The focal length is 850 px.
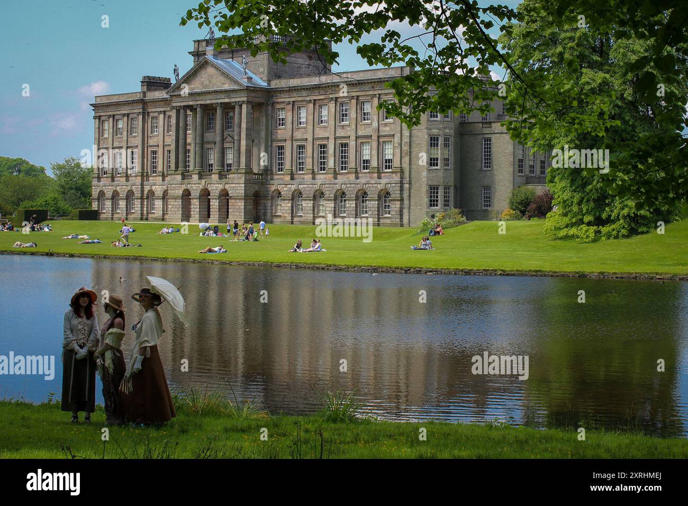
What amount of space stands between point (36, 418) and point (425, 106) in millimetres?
9682

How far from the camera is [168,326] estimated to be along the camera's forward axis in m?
26.4

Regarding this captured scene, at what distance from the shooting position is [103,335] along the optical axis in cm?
1319

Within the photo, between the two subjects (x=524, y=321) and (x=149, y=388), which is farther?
(x=524, y=321)

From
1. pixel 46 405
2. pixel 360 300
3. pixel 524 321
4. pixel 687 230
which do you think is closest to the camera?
pixel 46 405

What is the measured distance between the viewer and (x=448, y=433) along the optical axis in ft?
41.9

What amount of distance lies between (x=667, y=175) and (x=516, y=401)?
5.85m

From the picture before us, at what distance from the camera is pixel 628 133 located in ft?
178

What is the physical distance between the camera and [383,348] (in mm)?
23016

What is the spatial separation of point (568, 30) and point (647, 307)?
2984 cm

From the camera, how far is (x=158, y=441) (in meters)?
11.4

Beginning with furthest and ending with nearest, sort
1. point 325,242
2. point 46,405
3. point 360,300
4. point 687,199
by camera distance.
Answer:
point 325,242 > point 360,300 > point 46,405 > point 687,199

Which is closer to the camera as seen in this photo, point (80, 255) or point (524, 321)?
point (524, 321)

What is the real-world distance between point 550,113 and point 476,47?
8.06 feet

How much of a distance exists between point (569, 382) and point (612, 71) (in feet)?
131

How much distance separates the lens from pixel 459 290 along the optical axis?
36531mm

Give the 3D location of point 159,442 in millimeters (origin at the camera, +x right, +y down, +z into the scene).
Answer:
(-2442, 2505, 11289)

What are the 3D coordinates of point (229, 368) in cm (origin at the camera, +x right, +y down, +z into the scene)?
(-266, 269, 1992)

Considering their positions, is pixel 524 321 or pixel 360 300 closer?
pixel 524 321

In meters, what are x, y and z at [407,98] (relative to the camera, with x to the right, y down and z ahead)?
(1.33, -3.23, 17.81)

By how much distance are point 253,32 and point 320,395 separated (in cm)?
735

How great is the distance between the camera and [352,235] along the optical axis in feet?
259

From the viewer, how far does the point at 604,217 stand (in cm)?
5606
